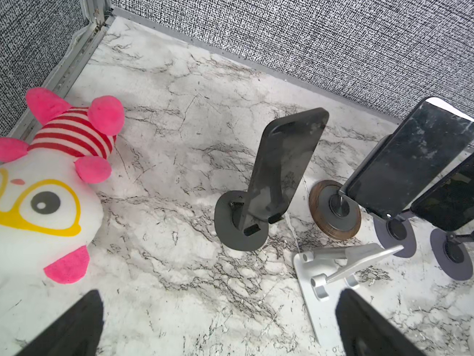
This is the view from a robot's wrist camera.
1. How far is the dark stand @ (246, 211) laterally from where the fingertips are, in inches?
right: 1.2 inches
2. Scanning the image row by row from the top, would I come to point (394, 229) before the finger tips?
yes
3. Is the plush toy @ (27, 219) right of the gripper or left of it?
left
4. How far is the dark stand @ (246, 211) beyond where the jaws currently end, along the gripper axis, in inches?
5.8 inches
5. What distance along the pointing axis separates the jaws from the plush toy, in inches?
4.3 inches
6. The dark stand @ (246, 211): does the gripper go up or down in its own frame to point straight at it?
down
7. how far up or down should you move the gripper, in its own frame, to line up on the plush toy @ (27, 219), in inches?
down: 1.8 inches
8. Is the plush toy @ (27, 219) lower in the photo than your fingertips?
no
